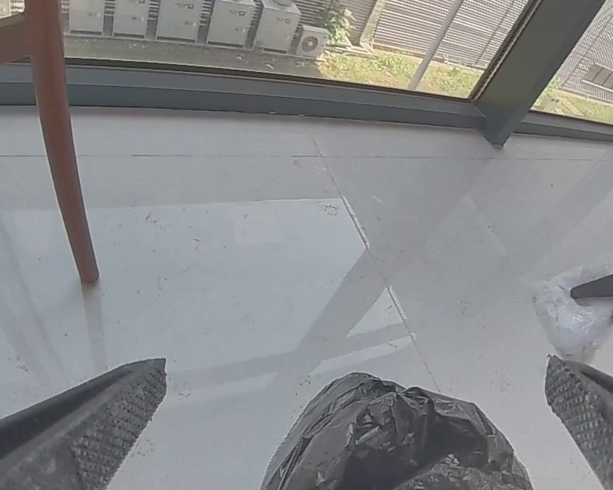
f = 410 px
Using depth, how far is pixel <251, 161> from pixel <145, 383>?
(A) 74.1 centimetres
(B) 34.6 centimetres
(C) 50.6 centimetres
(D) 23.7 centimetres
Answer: A
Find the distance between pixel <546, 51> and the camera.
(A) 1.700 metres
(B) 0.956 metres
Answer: B
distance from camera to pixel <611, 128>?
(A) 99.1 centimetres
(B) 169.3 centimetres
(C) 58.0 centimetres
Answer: B
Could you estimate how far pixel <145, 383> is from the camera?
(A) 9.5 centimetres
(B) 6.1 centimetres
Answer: A
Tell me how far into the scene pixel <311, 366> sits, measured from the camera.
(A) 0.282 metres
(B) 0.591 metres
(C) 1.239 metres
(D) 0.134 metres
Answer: B
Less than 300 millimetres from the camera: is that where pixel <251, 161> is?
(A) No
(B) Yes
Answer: A
